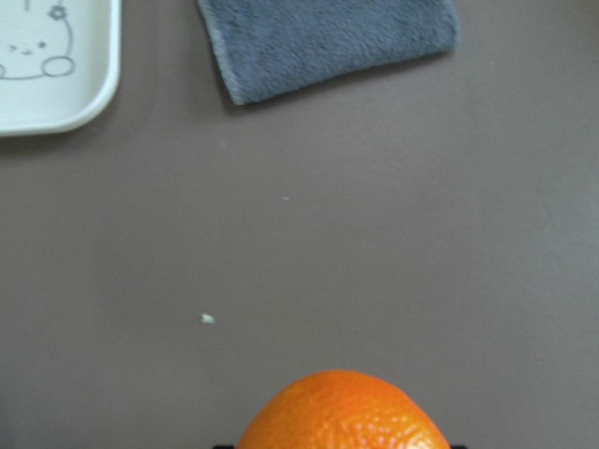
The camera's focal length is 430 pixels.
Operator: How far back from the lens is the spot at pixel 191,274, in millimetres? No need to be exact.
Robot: 218 millimeters
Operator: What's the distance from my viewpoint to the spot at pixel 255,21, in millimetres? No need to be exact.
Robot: 229 millimeters
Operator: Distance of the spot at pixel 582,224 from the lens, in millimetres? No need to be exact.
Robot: 210 millimeters
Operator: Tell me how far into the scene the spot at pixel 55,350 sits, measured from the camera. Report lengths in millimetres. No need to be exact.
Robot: 216 millimeters
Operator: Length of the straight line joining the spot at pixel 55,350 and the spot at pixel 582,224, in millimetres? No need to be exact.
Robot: 267 millimeters
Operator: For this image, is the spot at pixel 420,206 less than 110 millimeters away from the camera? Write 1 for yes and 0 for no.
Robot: 0
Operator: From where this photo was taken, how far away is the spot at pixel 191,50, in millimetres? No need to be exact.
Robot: 240 millimeters
